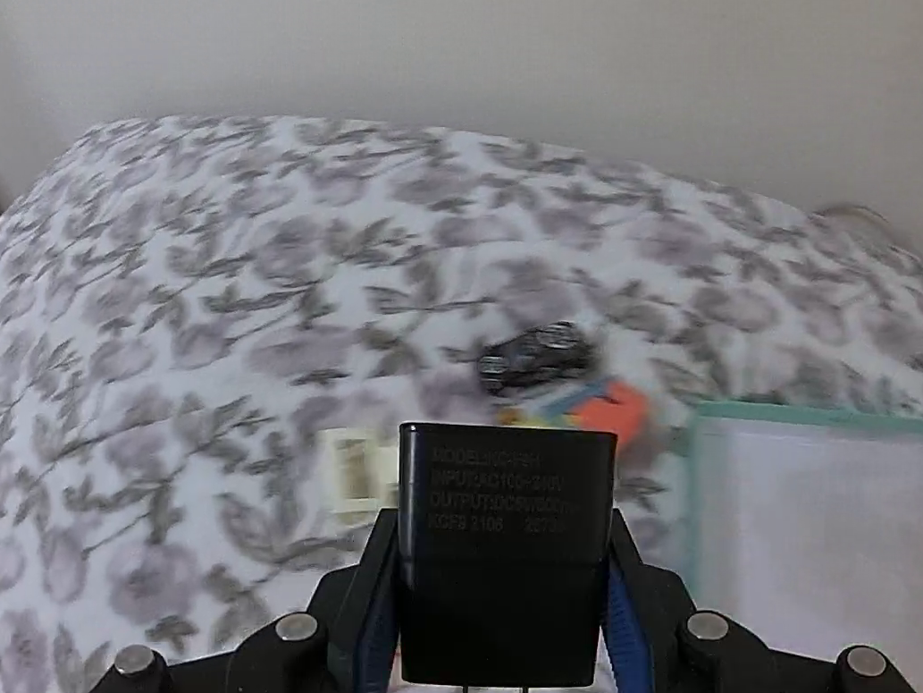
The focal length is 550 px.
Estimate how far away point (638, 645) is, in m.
0.08
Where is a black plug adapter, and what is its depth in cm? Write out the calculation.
Position in the image: (504, 513)
Endpoints: (400, 552), (606, 561)
Span in the image = sqrt((606 - 400)**2 + (561 - 552)**2) = 206 px
True span ~ 3.9 cm
Depth = focal length * true span / span in the image = 550 * 3.9 / 206 = 10.4 cm
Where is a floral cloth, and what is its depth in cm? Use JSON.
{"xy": [82, 465], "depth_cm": 31.3}
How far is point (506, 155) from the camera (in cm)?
47.9
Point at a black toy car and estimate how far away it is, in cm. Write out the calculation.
Position in the image: (549, 352)
Endpoints: (477, 369), (591, 344)
Span in the image = sqrt((591 - 477)**2 + (369 - 344)**2) = 117 px
True span ~ 7.3 cm
Depth = focal length * true span / span in the image = 550 * 7.3 / 117 = 34.3 cm
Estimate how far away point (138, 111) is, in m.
0.60
